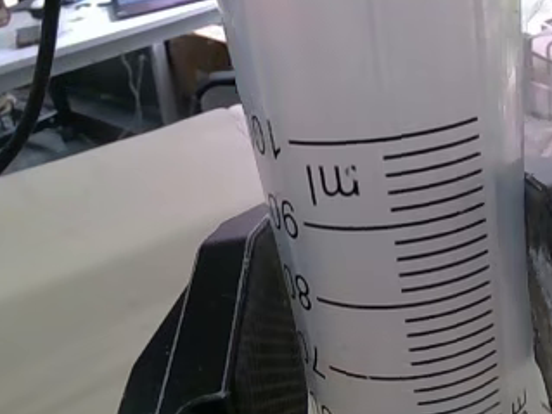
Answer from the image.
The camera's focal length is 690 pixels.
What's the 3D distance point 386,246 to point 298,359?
24 mm
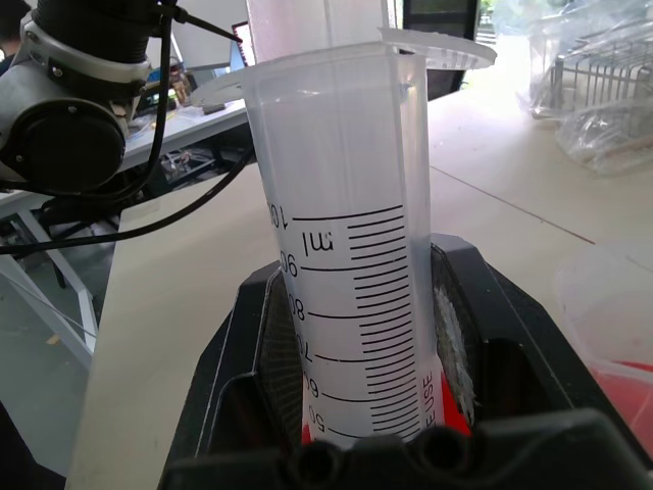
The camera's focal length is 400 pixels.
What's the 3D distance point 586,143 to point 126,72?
395 mm
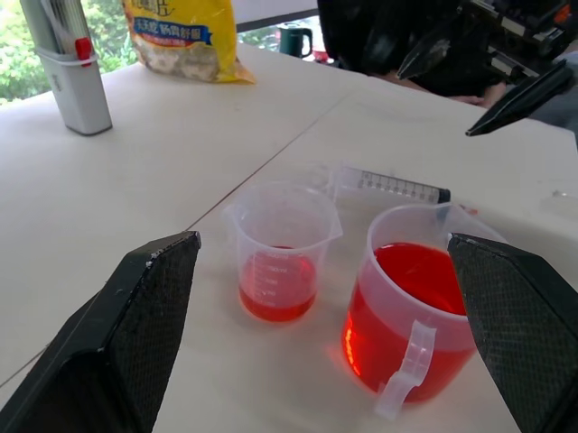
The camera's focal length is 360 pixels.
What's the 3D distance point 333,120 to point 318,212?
313 mm
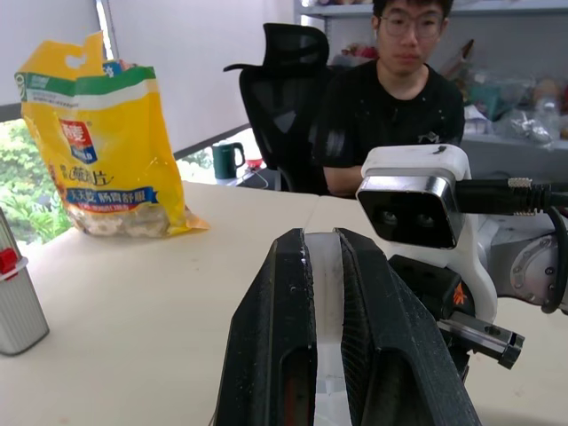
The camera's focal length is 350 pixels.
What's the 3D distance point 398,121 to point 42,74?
780 mm
